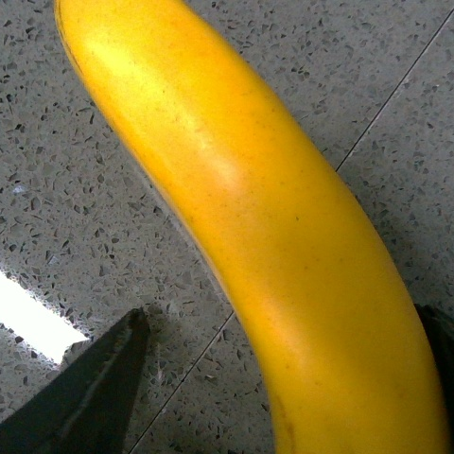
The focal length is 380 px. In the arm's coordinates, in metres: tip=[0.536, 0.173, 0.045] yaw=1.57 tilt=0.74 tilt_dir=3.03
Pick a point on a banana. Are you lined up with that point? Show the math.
Banana: at (301, 262)
Where the gripper would land, going straight down: (264, 316)
Error right in the picture ≈ 0.001 m
Error up in the picture ≈ 0.010 m
Picture right, in the arm's axes = (cos(yaw), sin(yaw)) = (cos(1.57), sin(1.57)) = (0.001, 1.000)
Picture up, in the arm's axes = (-sin(yaw), cos(yaw)) = (-1.000, 0.001)
Move = error right × picture right + error up × picture up = 0.001 × (0.001, 1.000) + 0.010 × (-1.000, 0.001) = (-0.010, 0.001) m
Goal = tip + move = (0.536, 0.173) + (-0.010, 0.001) = (0.526, 0.174) m
Distance to move = √((-0.010)² + 0.001²) = 0.010 m
Lined up (within 0.02 m)? 0.010 < 0.02, so yes
